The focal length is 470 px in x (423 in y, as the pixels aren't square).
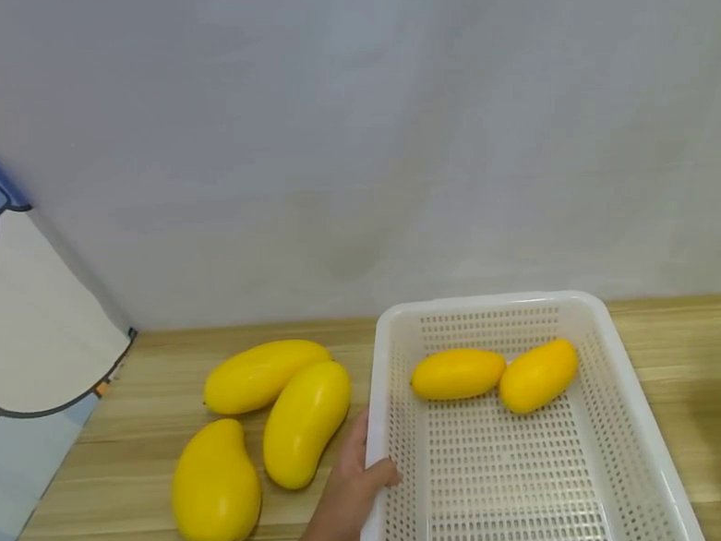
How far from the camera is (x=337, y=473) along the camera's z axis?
42.4cm

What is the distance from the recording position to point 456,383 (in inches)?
21.64

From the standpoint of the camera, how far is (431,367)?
0.562 m

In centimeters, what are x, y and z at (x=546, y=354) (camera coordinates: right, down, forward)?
(22.4, 11.3, 54.0)

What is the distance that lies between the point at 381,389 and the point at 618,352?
0.253 meters

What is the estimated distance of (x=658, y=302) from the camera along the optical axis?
617mm

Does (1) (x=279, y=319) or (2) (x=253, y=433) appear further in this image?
(1) (x=279, y=319)

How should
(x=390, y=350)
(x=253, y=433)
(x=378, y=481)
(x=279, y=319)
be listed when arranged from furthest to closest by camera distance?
1. (x=279, y=319)
2. (x=253, y=433)
3. (x=390, y=350)
4. (x=378, y=481)

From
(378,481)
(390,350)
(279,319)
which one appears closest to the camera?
(378,481)

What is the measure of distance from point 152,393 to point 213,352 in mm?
92

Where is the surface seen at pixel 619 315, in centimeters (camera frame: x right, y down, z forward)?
(36.9, 7.1, 62.2)

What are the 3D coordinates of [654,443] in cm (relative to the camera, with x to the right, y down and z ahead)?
(26.3, 17.3, 38.5)

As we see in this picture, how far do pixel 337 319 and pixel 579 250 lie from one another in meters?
0.356

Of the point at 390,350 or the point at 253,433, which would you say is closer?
the point at 390,350

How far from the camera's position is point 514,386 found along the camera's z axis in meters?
0.519

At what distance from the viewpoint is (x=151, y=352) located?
29.05 inches

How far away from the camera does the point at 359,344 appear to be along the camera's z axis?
2.235ft

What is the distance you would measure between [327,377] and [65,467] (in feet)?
1.094

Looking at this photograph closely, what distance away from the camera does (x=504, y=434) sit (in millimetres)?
522

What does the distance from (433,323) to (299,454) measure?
21.9cm

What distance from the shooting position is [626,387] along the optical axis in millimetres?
431

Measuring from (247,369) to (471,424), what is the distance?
28.1cm
